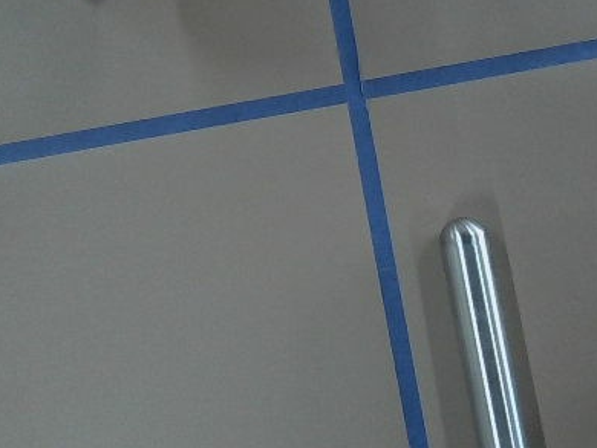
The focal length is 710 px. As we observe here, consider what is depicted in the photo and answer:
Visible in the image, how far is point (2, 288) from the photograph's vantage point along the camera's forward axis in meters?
0.368

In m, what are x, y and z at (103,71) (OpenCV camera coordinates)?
(-0.098, -0.077, 0.363)

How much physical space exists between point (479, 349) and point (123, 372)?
0.180 m

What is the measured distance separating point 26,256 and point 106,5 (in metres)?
0.133

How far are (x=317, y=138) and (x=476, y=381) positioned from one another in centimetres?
14.6

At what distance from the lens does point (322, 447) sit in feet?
1.206

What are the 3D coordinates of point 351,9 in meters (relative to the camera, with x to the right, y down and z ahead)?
(0.027, -0.109, 0.358)

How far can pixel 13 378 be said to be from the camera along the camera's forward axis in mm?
370

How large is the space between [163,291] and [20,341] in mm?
76

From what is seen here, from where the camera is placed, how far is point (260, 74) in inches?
14.21

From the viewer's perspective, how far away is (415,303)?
36.4 centimetres

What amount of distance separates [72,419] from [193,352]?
0.070m

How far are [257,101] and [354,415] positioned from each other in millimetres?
168

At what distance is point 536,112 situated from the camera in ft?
1.175

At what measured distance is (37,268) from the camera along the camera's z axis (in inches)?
14.47

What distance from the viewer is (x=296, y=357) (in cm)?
36.6

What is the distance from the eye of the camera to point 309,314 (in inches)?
14.38

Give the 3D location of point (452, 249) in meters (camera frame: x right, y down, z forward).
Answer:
(0.076, 0.013, 0.350)
